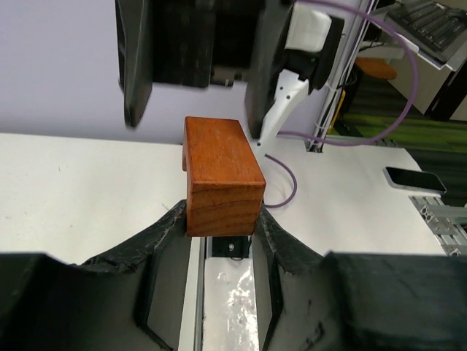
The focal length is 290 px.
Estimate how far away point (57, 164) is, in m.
0.665
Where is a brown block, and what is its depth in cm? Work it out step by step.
Location: (226, 183)
Edge pixels: (187, 176), (263, 176)
Apparent size = 263 - 187 = 76 px
True size ≈ 3.5 cm
Depth = focal length * true size / apparent size = 290 * 3.5 / 76 = 13.4 cm
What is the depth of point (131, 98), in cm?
13.9
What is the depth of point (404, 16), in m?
0.603
